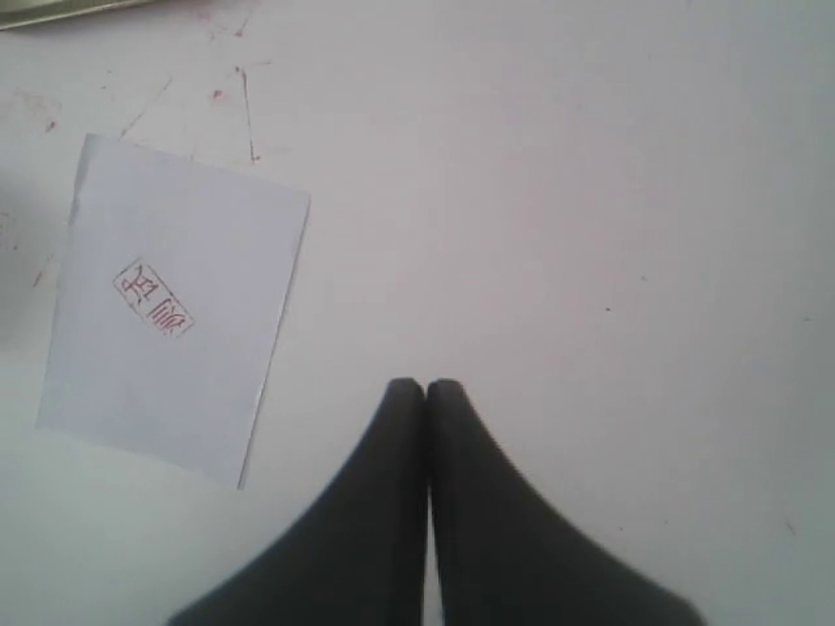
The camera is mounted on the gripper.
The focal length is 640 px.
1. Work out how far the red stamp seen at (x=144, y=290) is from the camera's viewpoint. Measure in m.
Measured from the camera, the red stamp seen at (x=144, y=290) is 0.299 meters away.
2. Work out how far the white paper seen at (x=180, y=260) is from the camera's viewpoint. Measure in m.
Measured from the camera, the white paper seen at (x=180, y=260) is 0.296 meters away.
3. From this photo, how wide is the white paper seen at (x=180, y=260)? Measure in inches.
The width across the white paper seen at (x=180, y=260) works out to 4.1 inches.
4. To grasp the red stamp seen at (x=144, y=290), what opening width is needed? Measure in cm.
The red stamp seen at (x=144, y=290) is approximately 1.8 centimeters in width.
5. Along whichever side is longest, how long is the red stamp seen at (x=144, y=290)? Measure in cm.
At full length, the red stamp seen at (x=144, y=290) measures close to 3.9 centimeters.
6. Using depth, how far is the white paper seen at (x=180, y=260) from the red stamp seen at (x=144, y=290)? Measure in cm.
Measured in 3D, the distance from the white paper seen at (x=180, y=260) to the red stamp seen at (x=144, y=290) is 2.3 centimeters.
